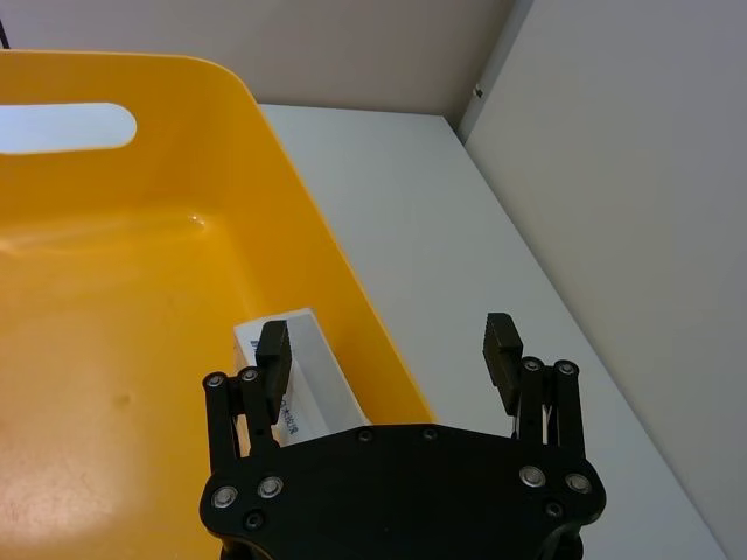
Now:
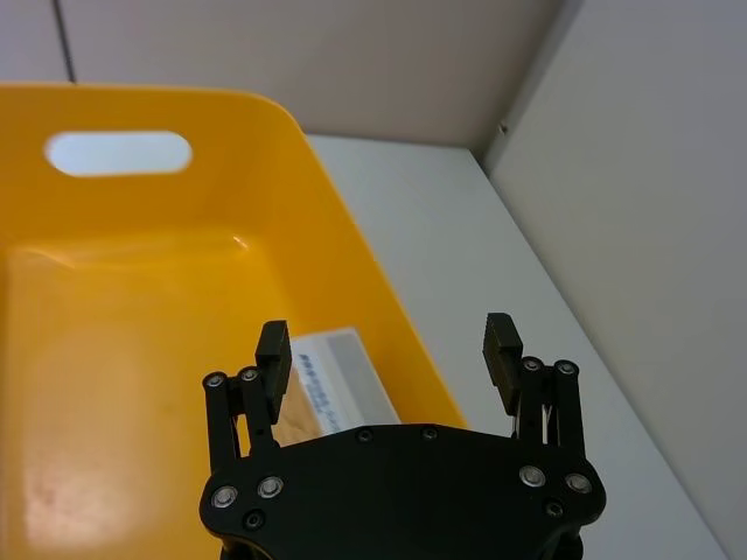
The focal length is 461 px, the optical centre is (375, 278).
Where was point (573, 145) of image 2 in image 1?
[549, 108]
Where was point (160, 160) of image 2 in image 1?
[106, 134]
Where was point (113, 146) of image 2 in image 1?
[52, 119]
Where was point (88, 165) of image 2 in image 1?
[23, 140]
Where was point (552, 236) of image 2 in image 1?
[529, 205]
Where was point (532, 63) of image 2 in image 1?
[506, 21]
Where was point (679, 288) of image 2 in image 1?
[658, 256]
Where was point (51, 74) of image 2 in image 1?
out of view
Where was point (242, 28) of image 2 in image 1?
out of view
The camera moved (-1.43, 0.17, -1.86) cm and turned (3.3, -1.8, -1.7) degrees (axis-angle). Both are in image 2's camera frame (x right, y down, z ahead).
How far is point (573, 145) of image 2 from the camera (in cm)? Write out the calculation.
Match in image 1: (549, 108)
Lens distortion: small
Corrected for the turn = (549, 108) rotated by (-3.3, 1.8, 1.7) degrees = (567, 141)
Parallax in x = 567 − 573 = -6 px, too small to triangulate
Estimated depth ≈ 45.6 cm
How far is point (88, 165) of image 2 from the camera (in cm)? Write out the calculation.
Match in image 1: (23, 140)
Lens distortion: small
Corrected for the turn = (23, 140) rotated by (-3.3, 1.8, 1.7) degrees = (54, 162)
Parallax in x = 54 − 88 = -34 px
Pixels from centre = 54 − 375 = -321 px
Depth = (focal length × move right − pixels from centre × move ahead) / parallax = (461 × (-1.43) − (-321) × (-1.86)) / (-34) = (-659.23 − 597.06) / (-34) = -1256.29 / (-34) = 36.9 cm
